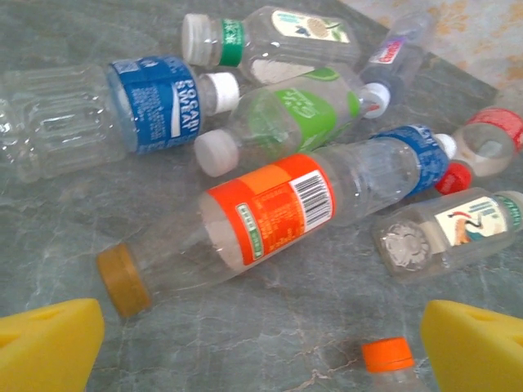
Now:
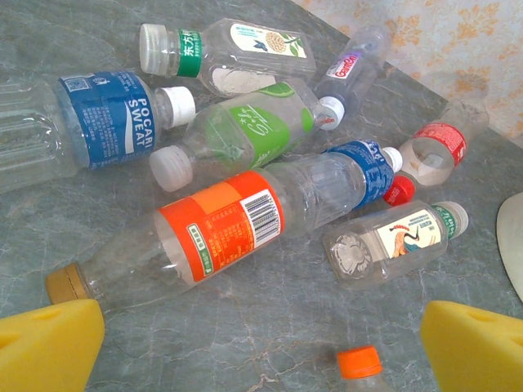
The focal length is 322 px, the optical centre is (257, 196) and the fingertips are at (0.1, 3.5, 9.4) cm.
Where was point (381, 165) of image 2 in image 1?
[434, 149]
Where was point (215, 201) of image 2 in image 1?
[264, 181]
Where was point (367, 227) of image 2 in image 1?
[423, 213]
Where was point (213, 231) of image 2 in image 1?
[263, 211]
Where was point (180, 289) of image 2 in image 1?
[225, 275]
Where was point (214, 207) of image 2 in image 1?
[263, 187]
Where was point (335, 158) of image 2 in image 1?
[385, 141]
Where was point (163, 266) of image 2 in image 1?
[208, 250]
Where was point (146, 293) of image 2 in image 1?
[192, 277]
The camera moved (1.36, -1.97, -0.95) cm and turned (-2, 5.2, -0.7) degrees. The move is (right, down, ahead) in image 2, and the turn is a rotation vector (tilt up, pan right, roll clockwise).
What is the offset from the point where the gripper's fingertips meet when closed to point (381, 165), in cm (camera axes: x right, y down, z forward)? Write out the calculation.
In image 1: (434, 149)
Lens distortion: small
With the camera's turn undone = (434, 149) rotated by (2, -5.2, 0.7) degrees = (399, 142)
Shift in y = 142 - 165 = -23 px
Pixels from centre = 142 - 196 = -54 px
Depth = (focal length * move down - pixels from centre * move ahead) / shift = (322 * (-1.97) - (-54) * (-0.95)) / (-23) = (-634.34 - 51.3) / (-23) = -685.64 / (-23) = 29.8 cm
Right of the camera = (x - centre x) * depth / focal length = (381 - 257) * 29.8 / 322 = 11.5 cm
Down from the camera = (y - centre y) * depth / focal length = (165 - 196) * 29.8 / 322 = -2.9 cm
From the fingertips = (right, down, depth) - fingertips = (11.5, -2.9, 29.8) - (0.1, 3.5, 9.4) = (11.4, -6.4, 20.4) cm
Would closing now pinch that exact spot? no
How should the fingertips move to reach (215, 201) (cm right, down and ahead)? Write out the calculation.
In image 1: (264, 181)
Lens distortion: small
With the camera's turn undone = (264, 181) rotated by (2, -5.2, 0.7) degrees = (235, 170)
Shift in y = 170 - 201 = -31 px
Pixels from centre = 170 - 196 = -26 px
Depth = (focal length * move down - pixels from centre * move ahead) / shift = (322 * (-1.97) - (-26) * (-0.95)) / (-31) = (-634.34 - 24.7) / (-31) = -659.04 / (-31) = 21.3 cm
Right of the camera = (x - centre x) * depth / focal length = (215 - 257) * 21.3 / 322 = -2.8 cm
Down from the camera = (y - centre y) * depth / focal length = (201 - 196) * 21.3 / 322 = 0.3 cm
From the fingertips = (right, down, depth) - fingertips = (-2.8, 0.3, 21.3) - (0.1, 3.5, 9.4) = (-2.9, -3.2, 11.9) cm
Would closing now pinch that exact spot? no
